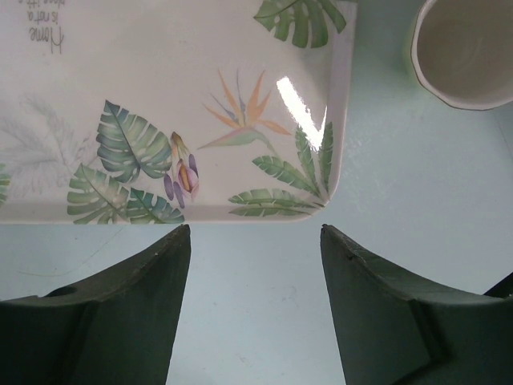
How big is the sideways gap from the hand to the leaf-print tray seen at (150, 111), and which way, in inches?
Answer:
left by 3.4 in
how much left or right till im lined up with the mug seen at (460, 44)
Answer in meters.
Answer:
right by 0.185 m
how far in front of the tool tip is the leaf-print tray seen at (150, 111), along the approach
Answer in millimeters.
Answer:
130 mm
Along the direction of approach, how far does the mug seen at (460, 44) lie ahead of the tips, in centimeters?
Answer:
20.2 cm
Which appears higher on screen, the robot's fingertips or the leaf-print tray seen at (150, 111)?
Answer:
the leaf-print tray seen at (150, 111)
